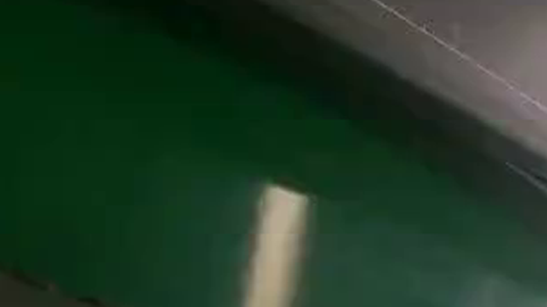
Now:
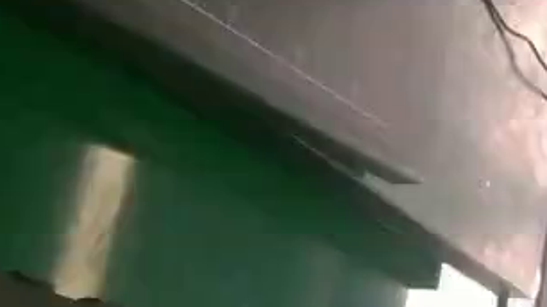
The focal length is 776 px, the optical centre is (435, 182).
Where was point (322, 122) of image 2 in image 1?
[538, 140]
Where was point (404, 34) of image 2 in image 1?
out of view
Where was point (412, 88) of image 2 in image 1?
out of view
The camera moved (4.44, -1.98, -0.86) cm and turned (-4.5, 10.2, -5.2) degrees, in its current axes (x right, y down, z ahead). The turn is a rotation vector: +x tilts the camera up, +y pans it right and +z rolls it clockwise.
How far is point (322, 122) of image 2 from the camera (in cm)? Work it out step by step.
In image 1: (538, 140)
Lens distortion: small
With the camera's turn undone = (538, 140) rotated by (4.5, -10.2, 5.2) degrees = (406, 82)
Shift in x = 406 - 322 = 84 px
Pixels from centre = 406 - 435 = -29 px
Depth = (focal length * move right - pixels from centre * move ahead) / shift = (776 * 4.44 - (-29) * (-0.86)) / 84 = (3445.44 - 24.94) / 84 = 3420.5 / 84 = 40.7 cm
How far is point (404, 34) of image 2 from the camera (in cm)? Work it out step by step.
In image 1: out of view, so can't triangulate
Depth: about 47.3 cm
